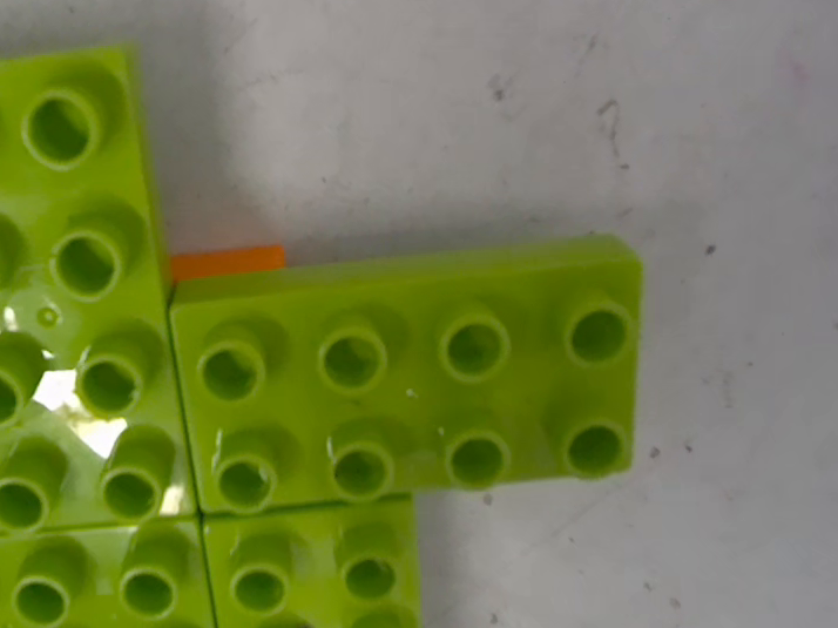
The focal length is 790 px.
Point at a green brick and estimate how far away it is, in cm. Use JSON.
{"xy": [14, 141], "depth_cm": 9.8}
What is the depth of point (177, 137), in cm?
11.9
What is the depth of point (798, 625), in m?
0.150
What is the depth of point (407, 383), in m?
0.108
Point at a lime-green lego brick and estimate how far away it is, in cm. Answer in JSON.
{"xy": [421, 371], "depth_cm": 10.7}
